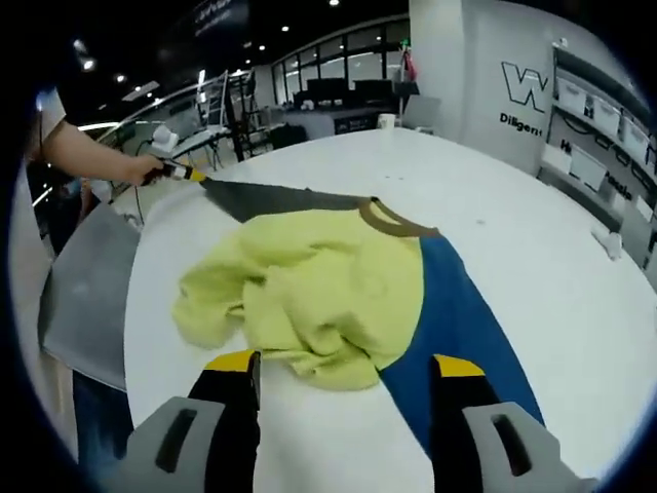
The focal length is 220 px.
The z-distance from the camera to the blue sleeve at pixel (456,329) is 18.9 cm.
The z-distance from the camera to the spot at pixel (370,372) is 16.2 cm.
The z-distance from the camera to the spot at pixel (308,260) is 27.2 cm.
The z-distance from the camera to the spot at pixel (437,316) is 20.1 cm.
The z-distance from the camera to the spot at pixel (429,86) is 173.6 cm.
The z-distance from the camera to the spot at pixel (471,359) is 16.4 cm.
